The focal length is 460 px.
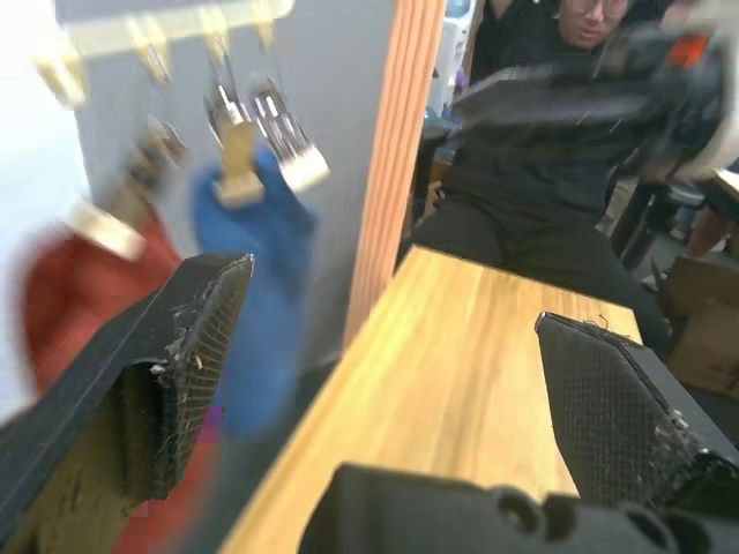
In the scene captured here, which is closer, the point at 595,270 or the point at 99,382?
the point at 99,382

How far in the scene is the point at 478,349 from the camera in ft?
1.44

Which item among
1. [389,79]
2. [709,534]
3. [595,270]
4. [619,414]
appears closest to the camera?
[709,534]

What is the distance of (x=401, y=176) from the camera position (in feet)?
1.77

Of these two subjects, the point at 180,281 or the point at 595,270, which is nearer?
the point at 180,281

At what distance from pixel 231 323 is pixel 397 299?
46.3 cm

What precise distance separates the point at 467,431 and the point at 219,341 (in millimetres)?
310

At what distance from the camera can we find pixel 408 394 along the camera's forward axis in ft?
1.30

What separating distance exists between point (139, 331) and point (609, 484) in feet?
0.26

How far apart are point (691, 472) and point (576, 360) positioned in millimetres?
30

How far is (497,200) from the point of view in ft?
3.07

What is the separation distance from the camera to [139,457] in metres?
0.07

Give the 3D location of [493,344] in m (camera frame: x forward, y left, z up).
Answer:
(0.445, -0.123, -0.067)

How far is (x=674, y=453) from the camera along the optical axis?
6.5 cm

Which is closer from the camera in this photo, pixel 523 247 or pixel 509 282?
pixel 509 282

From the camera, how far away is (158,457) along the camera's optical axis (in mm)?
68

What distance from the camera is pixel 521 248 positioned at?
915 mm

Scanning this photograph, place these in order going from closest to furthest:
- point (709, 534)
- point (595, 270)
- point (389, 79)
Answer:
point (709, 534) → point (389, 79) → point (595, 270)

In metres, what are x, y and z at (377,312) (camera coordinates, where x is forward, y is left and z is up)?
(0.527, -0.011, -0.041)

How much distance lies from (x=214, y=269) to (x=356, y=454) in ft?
0.98

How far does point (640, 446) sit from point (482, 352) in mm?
374

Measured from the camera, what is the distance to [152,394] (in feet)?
0.21

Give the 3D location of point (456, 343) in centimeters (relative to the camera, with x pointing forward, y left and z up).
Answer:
(45.2, -8.8, -6.6)
